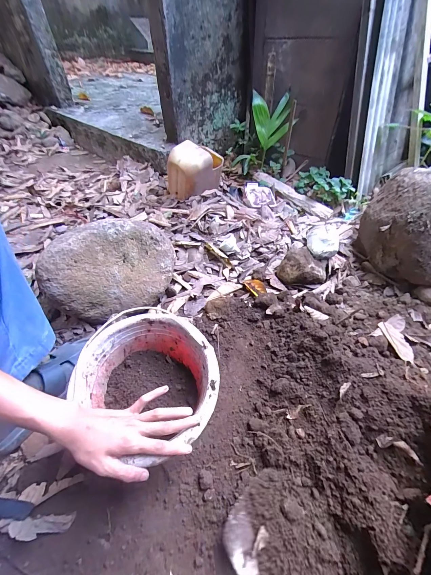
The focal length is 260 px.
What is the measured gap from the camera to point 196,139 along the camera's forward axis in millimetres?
1246

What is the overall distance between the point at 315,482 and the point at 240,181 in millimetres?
1110

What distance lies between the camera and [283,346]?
2.063 feet

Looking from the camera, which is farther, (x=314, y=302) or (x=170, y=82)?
(x=170, y=82)

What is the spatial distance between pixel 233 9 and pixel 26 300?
1.29 meters

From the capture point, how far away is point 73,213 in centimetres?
99.9

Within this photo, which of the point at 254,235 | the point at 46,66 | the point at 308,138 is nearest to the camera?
the point at 254,235

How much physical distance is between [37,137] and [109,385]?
166.0 cm

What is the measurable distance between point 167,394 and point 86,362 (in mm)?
165

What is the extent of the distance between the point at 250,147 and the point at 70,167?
38.01 inches

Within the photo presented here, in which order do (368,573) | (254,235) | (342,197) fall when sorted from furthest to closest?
(342,197) → (254,235) → (368,573)

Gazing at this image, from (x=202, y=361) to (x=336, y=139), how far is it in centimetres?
104.5

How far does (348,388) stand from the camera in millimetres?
495

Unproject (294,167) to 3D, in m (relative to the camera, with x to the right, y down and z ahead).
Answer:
(0.375, -0.566, 1.228)

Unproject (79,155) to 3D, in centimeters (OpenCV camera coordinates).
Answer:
(-78.4, -76.4, 149.6)

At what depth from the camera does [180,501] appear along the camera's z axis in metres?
0.46

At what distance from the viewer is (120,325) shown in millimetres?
510

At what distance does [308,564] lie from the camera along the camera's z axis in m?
0.38

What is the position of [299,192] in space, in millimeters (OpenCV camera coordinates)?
(348, -396, 1079)

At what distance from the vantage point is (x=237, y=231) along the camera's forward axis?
0.93 meters

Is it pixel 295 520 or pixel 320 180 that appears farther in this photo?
pixel 320 180

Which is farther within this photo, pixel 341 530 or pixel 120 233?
pixel 120 233

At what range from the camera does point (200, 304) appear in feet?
2.44
